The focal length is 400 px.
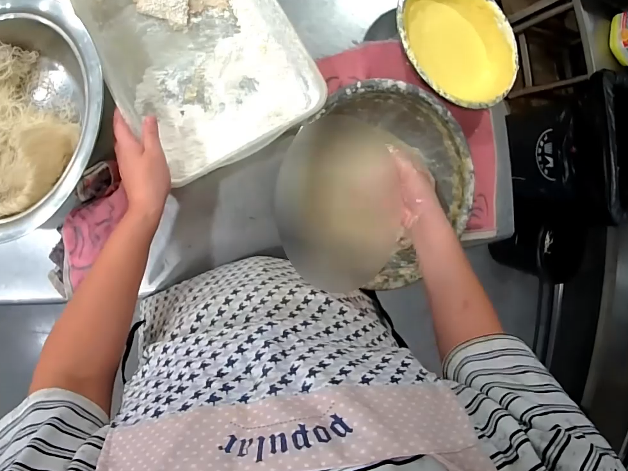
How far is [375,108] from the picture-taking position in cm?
56.7

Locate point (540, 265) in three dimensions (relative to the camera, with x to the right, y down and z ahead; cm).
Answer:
(86.0, 13.5, 131.7)

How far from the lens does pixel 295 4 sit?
1.879ft

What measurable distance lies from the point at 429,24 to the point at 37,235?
2.409 feet

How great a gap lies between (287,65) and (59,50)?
356 millimetres

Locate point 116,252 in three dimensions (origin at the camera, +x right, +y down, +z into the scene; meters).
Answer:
(-0.199, 0.021, 0.364)

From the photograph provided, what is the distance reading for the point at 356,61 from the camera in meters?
0.582

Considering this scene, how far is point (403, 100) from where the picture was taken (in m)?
0.537

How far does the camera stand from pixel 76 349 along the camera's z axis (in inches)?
11.83

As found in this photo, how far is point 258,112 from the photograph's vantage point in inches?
21.34

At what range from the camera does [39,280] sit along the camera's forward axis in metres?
0.504

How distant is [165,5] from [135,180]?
287 millimetres

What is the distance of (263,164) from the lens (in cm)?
57.3

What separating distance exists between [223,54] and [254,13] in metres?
0.080

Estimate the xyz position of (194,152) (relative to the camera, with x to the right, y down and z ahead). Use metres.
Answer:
(-0.166, -0.115, 0.522)

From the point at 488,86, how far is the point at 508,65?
2.17 inches

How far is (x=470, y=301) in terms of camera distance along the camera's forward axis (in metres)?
0.440

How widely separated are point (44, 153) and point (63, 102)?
0.406 ft
